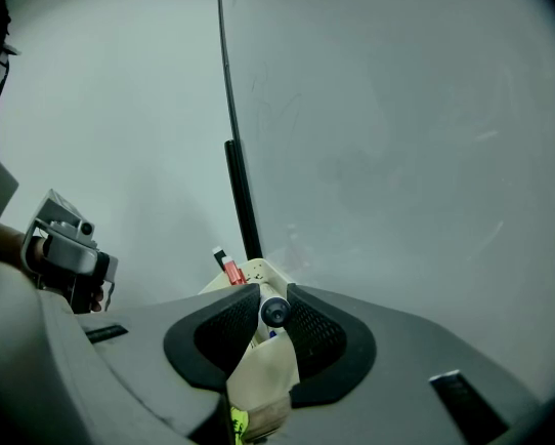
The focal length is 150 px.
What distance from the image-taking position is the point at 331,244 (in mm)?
78

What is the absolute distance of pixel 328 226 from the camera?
76 millimetres

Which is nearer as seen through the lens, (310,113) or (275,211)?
(310,113)

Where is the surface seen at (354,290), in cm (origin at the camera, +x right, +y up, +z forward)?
(3.9, -3.5, 7.1)

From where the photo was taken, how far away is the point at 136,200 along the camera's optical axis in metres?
0.434

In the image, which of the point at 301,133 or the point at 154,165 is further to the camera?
the point at 154,165

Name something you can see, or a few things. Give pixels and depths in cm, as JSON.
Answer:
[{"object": "red cap", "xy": [232, 273], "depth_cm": 17.1}, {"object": "whiteboard marker", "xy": [274, 312], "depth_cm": 9.4}]

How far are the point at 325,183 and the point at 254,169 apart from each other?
98mm

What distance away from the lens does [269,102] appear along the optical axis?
0.296 feet

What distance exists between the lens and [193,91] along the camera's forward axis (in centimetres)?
46.3

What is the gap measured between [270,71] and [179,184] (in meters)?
0.559

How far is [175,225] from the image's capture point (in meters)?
0.514

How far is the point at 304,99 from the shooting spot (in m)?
0.063

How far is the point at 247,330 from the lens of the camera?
0.284 feet

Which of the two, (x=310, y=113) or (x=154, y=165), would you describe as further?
(x=154, y=165)

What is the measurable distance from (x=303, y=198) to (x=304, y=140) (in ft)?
0.106

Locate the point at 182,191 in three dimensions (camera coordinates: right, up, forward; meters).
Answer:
(-0.353, 0.111, 0.513)

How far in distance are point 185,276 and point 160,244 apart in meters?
0.158
